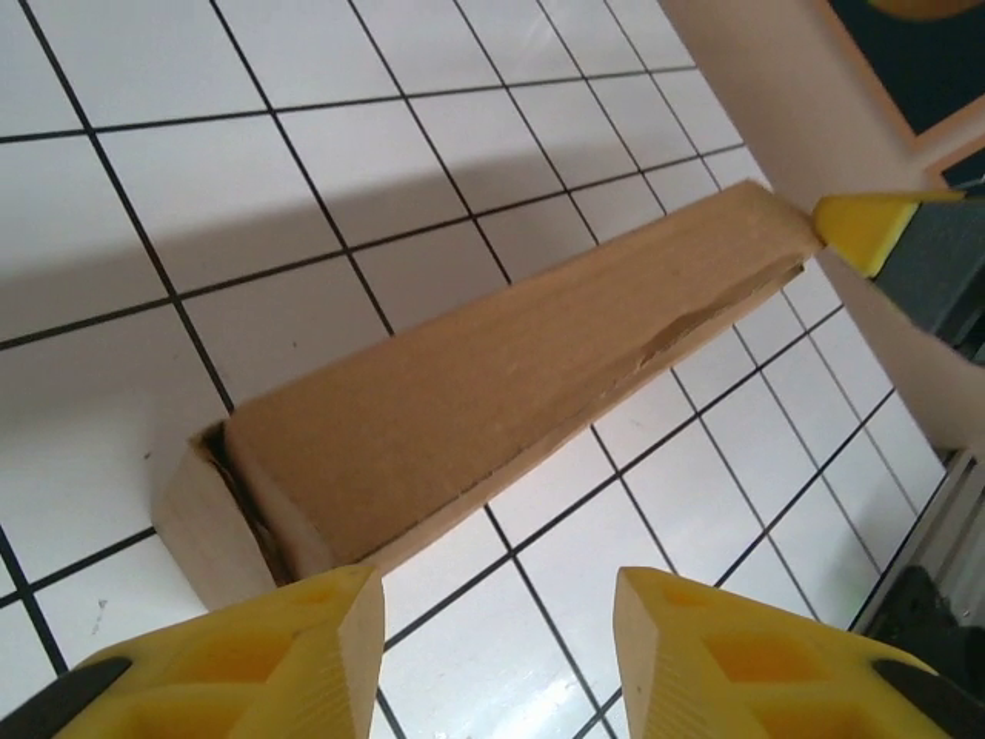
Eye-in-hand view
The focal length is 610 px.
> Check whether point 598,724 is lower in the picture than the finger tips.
Yes.
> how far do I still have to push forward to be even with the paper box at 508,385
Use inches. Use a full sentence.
In the pointing direction, the distance still to close between the jaws and the paper box at 508,385 is 3.3 inches.
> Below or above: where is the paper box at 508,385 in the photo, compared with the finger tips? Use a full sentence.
The paper box at 508,385 appears above the finger tips in the photo.
